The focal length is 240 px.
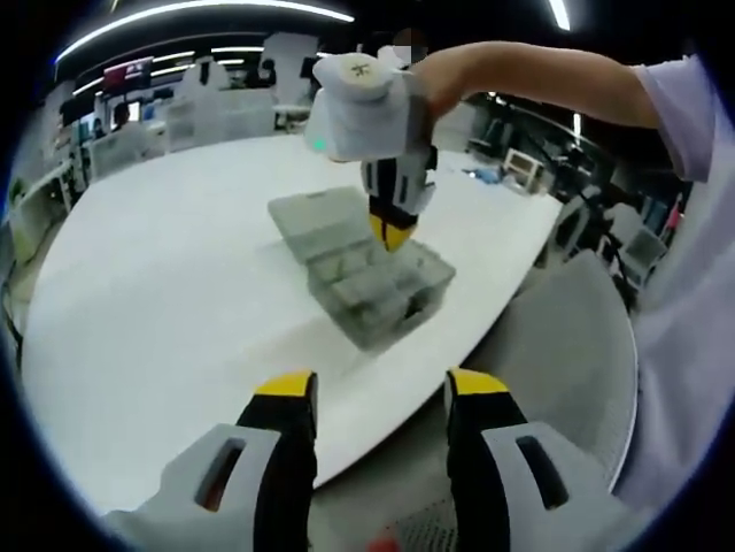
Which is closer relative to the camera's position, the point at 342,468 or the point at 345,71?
the point at 345,71

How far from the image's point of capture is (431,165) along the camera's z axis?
0.184 metres

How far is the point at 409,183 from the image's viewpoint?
0.196m

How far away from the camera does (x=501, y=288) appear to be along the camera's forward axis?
15.54 inches

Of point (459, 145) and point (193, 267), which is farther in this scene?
point (459, 145)

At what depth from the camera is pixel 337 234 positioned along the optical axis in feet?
1.115

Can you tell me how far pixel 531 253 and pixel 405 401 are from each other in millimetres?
515

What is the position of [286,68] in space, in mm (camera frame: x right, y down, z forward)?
(-1670, -3672, 3167)

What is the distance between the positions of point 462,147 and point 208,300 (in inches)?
69.74

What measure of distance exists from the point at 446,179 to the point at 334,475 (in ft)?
3.029

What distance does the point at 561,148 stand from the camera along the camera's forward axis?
369.7 cm

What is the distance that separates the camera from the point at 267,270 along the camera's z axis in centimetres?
31.5

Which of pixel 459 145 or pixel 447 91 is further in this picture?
pixel 459 145

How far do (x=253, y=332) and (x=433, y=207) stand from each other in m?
0.515

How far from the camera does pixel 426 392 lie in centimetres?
22.6

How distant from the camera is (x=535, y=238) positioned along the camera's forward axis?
2.057 feet

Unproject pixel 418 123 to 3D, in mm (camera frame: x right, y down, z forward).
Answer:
(30, -101, 150)
